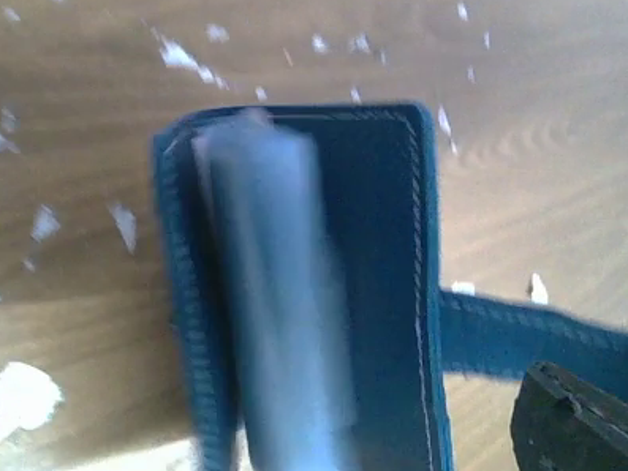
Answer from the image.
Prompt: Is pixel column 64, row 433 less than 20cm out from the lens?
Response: Yep.

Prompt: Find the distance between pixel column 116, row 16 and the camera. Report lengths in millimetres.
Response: 183

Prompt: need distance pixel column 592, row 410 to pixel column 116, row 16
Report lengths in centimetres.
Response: 16.4

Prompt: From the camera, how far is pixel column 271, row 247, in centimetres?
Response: 12.0

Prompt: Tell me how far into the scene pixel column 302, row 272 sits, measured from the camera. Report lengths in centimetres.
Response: 12.4

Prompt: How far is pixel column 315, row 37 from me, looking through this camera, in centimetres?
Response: 24.0

